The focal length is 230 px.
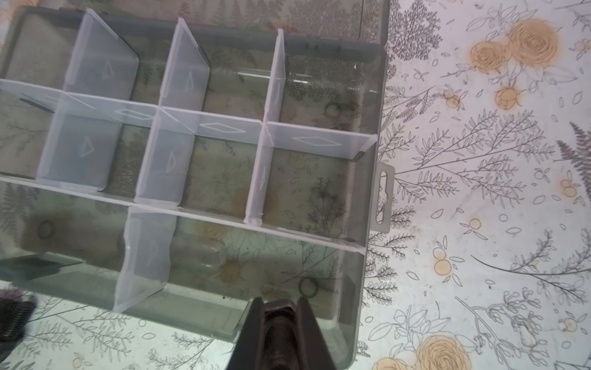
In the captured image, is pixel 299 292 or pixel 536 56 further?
pixel 536 56

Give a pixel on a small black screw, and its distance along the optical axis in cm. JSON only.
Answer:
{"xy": [279, 329], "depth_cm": 7.8}

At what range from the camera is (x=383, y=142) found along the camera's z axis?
20.4cm

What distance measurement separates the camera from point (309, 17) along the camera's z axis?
220mm

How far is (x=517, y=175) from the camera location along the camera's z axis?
7.84 inches

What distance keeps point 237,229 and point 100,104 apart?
0.135 m

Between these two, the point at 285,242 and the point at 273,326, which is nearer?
the point at 273,326

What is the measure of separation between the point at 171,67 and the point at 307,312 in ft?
0.539

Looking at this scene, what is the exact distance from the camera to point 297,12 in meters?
0.221

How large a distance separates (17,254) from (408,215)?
34.9 centimetres

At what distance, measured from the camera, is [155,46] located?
0.637 ft

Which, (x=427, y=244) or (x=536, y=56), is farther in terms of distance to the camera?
(x=536, y=56)

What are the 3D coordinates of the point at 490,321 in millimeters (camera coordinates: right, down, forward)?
(147, 97, 184)

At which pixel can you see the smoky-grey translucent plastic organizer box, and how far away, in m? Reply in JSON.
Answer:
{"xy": [370, 201], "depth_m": 0.149}

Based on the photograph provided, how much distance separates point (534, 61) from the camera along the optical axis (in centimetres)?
21.3

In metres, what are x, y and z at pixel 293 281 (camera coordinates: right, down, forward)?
(-0.002, 0.073, 0.186)

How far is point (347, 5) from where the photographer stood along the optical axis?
8.71 inches

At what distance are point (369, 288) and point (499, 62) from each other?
0.714 ft

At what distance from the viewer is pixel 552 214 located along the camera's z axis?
195mm
